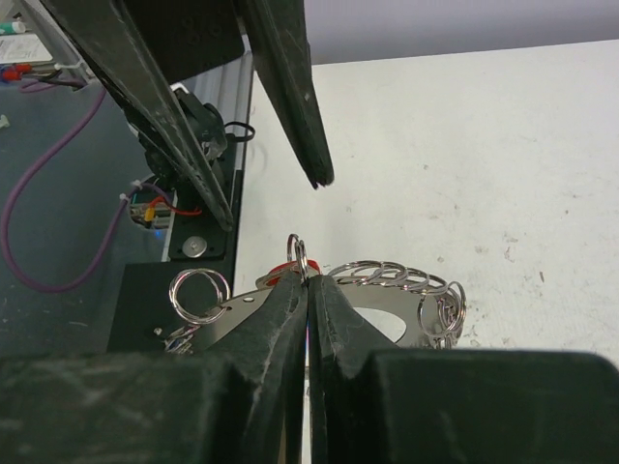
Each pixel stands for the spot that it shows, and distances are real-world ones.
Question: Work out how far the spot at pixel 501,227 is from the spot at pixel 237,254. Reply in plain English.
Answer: Straight-line distance, the spot at pixel 501,227 to the spot at pixel 237,254: 31.8cm.

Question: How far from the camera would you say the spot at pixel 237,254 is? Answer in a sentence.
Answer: Seen from the camera, the spot at pixel 237,254 lies at a depth of 51.1cm.

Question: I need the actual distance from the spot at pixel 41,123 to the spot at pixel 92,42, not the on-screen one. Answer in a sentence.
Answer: The estimated distance from the spot at pixel 92,42 to the spot at pixel 41,123 is 66.9cm.

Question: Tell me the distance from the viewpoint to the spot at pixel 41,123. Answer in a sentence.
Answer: In this image, the depth of the spot at pixel 41,123 is roughly 67.1cm.

